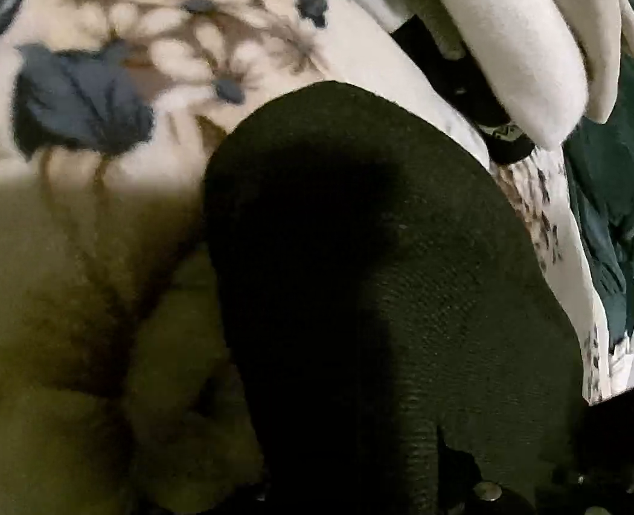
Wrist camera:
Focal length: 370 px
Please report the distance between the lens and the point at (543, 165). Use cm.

33.2 cm

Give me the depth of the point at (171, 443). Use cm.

7.7 cm

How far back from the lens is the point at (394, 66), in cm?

18.2 cm

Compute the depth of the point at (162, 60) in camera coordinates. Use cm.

9.5 cm

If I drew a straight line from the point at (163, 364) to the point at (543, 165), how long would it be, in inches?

15.5 in

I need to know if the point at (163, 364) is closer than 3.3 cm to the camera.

No

